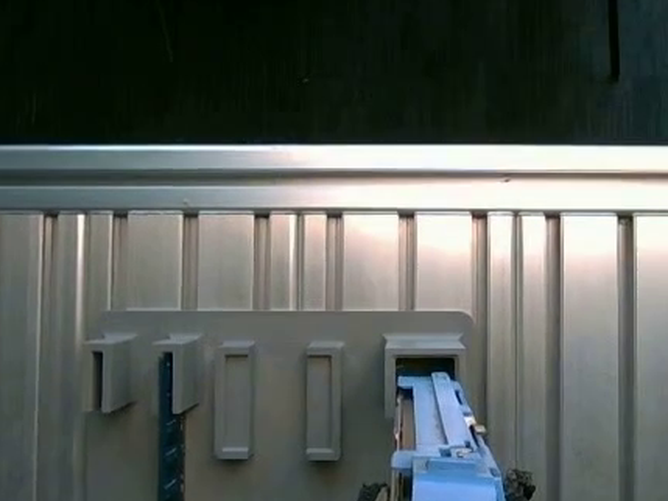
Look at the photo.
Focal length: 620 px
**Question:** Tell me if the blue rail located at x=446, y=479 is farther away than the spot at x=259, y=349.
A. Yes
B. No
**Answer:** B

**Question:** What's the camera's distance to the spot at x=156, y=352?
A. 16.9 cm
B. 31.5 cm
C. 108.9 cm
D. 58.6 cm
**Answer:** B

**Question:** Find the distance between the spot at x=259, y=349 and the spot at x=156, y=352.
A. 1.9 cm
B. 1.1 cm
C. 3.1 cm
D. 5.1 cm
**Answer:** D

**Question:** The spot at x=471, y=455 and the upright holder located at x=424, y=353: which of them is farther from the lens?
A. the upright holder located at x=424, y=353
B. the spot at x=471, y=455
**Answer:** A

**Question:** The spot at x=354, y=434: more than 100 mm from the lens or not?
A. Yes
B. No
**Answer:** A

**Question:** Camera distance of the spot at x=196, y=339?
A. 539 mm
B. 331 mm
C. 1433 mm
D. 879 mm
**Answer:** B

